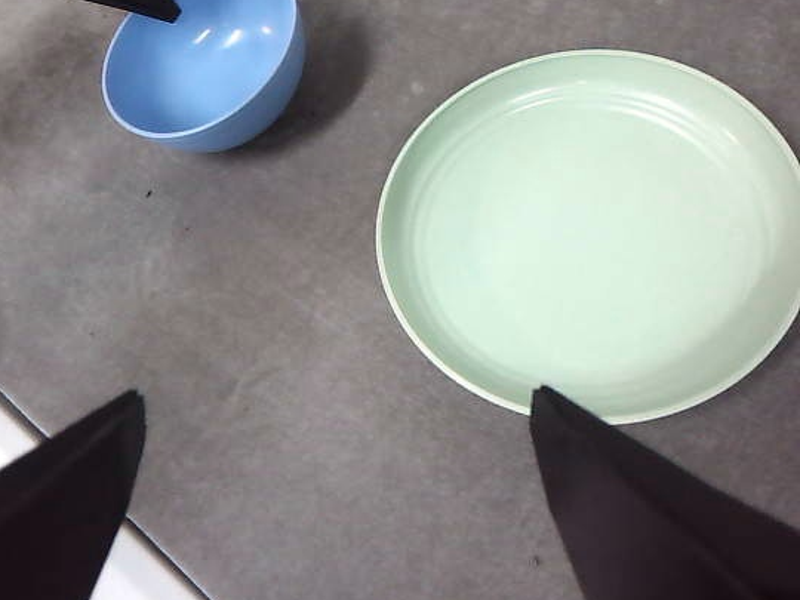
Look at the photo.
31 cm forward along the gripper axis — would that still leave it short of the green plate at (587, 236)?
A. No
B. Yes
A
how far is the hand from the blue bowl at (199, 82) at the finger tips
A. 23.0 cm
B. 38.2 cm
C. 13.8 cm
B
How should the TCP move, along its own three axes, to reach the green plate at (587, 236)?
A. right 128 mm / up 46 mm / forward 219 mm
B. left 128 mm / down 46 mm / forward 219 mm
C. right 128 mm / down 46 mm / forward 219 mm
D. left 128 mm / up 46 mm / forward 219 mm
C
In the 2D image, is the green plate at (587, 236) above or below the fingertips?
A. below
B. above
B
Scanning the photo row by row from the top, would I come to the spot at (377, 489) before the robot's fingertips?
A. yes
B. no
B
